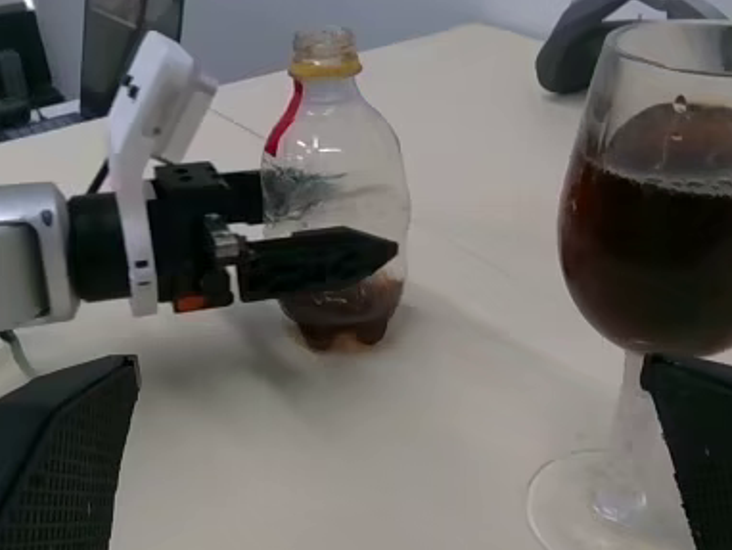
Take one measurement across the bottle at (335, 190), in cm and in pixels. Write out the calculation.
True size ≈ 14.6 cm
Endpoints: (324, 30), (346, 349)
Size in pixels = √((346 − 324)² + (349 − 30)²) = 320 px
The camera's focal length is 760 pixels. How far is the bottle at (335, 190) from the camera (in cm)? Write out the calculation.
Depth = focal length × true size ÷ size in pixels = 760 × 14.6 ÷ 320 = 34.7 cm
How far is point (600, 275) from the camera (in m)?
0.204
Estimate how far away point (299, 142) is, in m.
0.326
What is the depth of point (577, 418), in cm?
31.3
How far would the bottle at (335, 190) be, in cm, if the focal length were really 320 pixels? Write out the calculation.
Depth = focal length × true size ÷ size in pixels = 320 × 14.6 ÷ 320 = 14.6 cm
